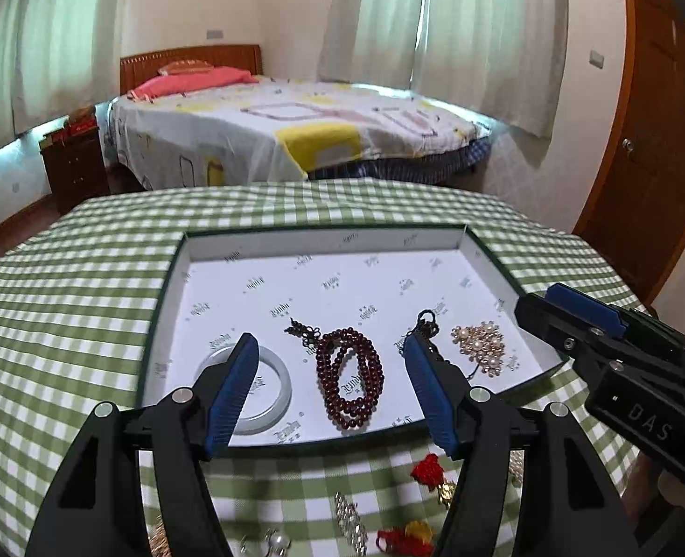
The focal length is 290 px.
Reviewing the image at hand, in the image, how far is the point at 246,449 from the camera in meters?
0.130

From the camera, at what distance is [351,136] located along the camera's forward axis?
0.570 metres

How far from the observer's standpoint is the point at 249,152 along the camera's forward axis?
0.502 m

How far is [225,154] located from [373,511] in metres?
0.652

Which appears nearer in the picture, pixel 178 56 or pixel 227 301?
pixel 227 301

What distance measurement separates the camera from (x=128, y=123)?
1.010 m

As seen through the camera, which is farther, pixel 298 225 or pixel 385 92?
pixel 385 92

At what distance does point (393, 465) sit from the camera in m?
0.157

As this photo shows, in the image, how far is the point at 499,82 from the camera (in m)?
1.114

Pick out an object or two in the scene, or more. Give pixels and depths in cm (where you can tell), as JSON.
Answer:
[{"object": "smooth pale bangle", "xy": [281, 377]}, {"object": "black cord", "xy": [428, 320]}, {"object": "green checked cloth", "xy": [76, 292]}, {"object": "coiled dark red bead string", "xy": [351, 381]}, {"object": "shallow white printed tray", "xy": [183, 264], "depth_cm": 25.3}, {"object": "silvery chain", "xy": [351, 524]}]

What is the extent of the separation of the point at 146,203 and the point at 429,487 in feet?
1.758

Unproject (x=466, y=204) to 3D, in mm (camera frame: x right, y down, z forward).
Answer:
(251, -147, 528)

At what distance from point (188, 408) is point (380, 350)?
6.95 inches

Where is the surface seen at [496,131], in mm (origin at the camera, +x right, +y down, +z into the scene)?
(905, -835, 1335)

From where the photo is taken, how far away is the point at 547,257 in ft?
1.249

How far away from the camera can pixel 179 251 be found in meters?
0.247

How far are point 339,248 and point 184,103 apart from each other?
1.056 metres

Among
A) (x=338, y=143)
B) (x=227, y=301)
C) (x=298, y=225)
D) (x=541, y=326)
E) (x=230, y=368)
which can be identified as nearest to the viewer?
(x=230, y=368)
